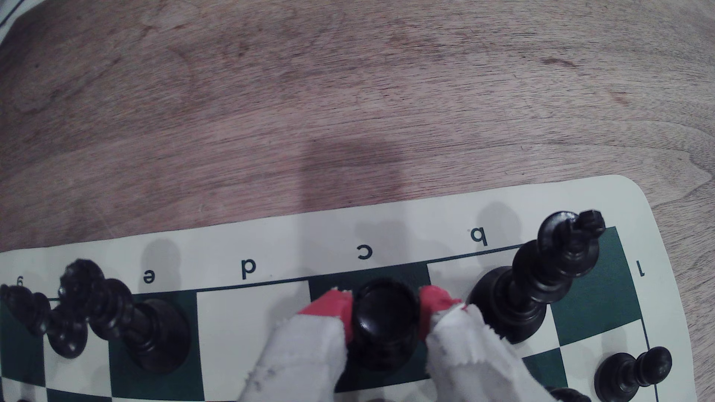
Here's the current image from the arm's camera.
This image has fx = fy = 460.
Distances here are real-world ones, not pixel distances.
distance the point at <81, 207> to the point at <552, 39>: 23.5 cm
direct distance the point at <41, 31>–the point at <252, 154>: 24.4 cm
the point at <552, 39> depth from viewpoint: 20.4 cm
the point at <571, 369> depth (from camera): 12.8 cm
the point at <81, 207> distance from lens: 15.3 cm
measured depth of the point at <41, 31>: 22.1 cm
the point at <640, 252> distance from viewpoint: 14.8 cm
the point at <43, 276> distance from viewpoint: 13.7 cm
